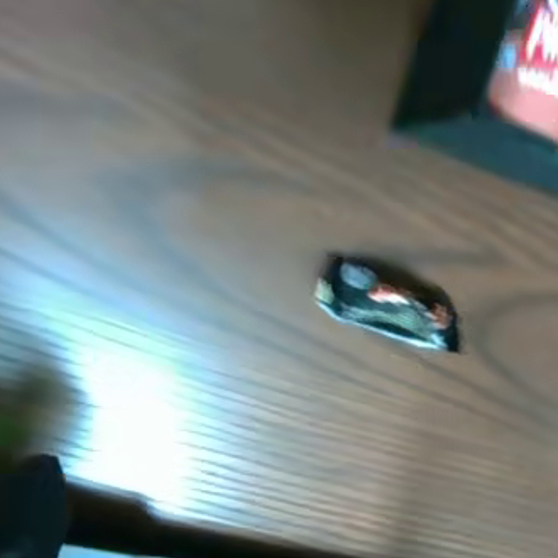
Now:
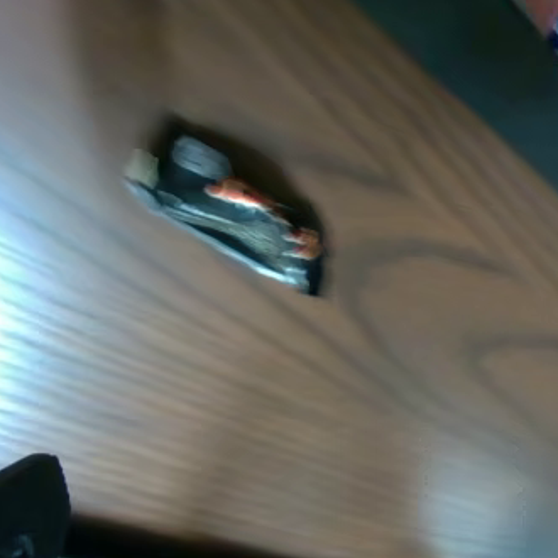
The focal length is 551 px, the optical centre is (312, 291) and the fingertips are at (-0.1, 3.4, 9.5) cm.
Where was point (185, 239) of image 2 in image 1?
[356, 331]
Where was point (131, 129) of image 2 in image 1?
[311, 267]
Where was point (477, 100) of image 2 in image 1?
[541, 187]
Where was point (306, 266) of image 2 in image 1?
[443, 333]
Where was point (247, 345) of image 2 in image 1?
[413, 400]
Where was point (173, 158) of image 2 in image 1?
[341, 278]
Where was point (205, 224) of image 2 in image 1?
[368, 318]
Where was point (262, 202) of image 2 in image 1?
[403, 294]
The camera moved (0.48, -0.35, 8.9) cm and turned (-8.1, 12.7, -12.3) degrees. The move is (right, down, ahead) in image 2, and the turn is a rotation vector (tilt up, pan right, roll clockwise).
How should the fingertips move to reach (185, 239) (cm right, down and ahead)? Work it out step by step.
In image 1: (356, 331)
Lens distortion: small
With the camera's turn undone = (356, 331) rotated by (8.1, -12.7, 12.3) degrees = (233, 249)
Shift in x = 233 - 185 = 48 px
Pixels from centre = 233 - 312 = -79 px
Depth = (focal length * move right - pixels from centre * move ahead) / shift = (551 * 0.48 - (-79) * 8.9) / 48 = (264.48 - (-703.1)) / 48 = 967.58 / 48 = 20.2 cm
Right of the camera = (x - centre x) * depth / focal length = (185 - 312) * 20.2 / 551 = -4.7 cm
Down from the camera = (y - centre y) * depth / focal length = (239 - 291) * 20.2 / 551 = -1.9 cm
Offset = (right, down, depth) - fingertips = (-4.7, -1.9, 20.2) - (-0.1, 3.4, 9.5) = (-4.6, -5.3, 10.7) cm
Is that point where the fingertips would close? no
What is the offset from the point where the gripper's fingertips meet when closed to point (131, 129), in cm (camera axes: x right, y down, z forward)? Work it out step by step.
In image 1: (311, 267)
Lens distortion: small
With the camera's turn undone = (311, 267) rotated by (8.1, -12.7, 12.3) degrees = (201, 174)
Shift in x = 201 - 131 = 70 px
Pixels from centre = 201 - 312 = -111 px
Depth = (focal length * move right - pixels from centre * move ahead) / shift = (551 * 0.48 - (-111) * 8.9) / 70 = (264.48 - (-987.9)) / 70 = 1252.38 / 70 = 17.9 cm
Right of the camera = (x - centre x) * depth / focal length = (131 - 312) * 17.9 / 551 = -5.9 cm
Down from the camera = (y - centre y) * depth / focal length = (129 - 291) * 17.9 / 551 = -5.3 cm
Offset = (right, down, depth) - fingertips = (-5.9, -5.3, 17.9) - (-0.1, 3.4, 9.5) = (-5.8, -8.7, 8.4) cm
Is that point where the fingertips would close? no
